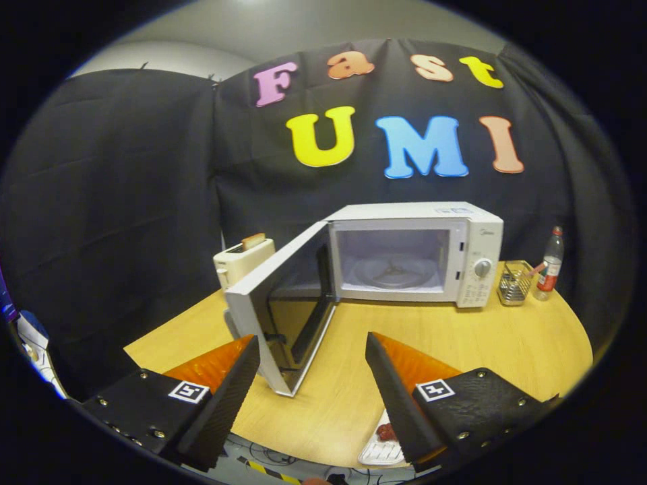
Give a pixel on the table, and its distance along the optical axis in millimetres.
(483, 343), 298 mm
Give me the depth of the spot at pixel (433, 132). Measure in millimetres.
Close to 686 mm.
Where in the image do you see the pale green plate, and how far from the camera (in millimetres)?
This photo doesn't show any pale green plate.
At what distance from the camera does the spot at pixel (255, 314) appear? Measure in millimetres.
About 175 mm from the camera.
